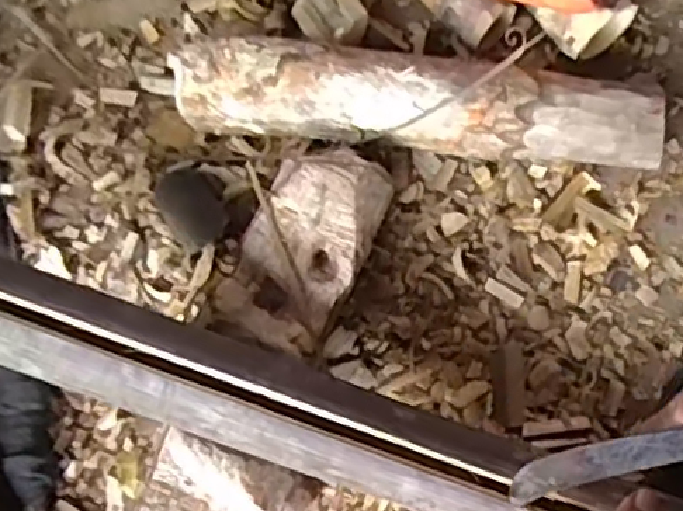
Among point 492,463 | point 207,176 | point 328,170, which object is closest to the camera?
point 492,463

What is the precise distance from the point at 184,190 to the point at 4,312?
6.36 inches

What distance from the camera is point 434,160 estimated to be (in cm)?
57.7

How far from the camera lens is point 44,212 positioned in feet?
1.989

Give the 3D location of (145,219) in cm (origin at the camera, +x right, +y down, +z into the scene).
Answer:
(-13.0, -2.3, 59.4)

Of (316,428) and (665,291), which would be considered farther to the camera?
(665,291)

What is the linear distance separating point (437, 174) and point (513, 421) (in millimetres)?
176

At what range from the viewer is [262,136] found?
591mm

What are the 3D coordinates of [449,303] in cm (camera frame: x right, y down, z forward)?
(7.2, 3.3, 55.1)

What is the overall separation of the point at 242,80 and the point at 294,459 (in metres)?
0.244

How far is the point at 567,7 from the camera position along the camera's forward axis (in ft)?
1.739

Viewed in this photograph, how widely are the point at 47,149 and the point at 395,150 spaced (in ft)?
0.798

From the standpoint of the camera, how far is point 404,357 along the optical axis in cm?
54.5

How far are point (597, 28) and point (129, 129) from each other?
33.0 cm

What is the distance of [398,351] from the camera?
547 mm

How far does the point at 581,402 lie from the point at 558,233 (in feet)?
0.375

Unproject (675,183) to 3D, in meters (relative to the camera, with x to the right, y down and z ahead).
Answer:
(0.231, -0.050, 0.558)

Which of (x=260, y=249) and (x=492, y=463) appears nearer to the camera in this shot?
(x=492, y=463)

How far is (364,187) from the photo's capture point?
1.715 feet

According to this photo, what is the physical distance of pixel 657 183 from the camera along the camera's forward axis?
22.04 inches

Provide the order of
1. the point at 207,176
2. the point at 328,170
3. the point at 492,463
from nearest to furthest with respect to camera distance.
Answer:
the point at 492,463
the point at 328,170
the point at 207,176

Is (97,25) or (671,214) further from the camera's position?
(97,25)

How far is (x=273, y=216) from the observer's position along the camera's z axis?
0.534 meters
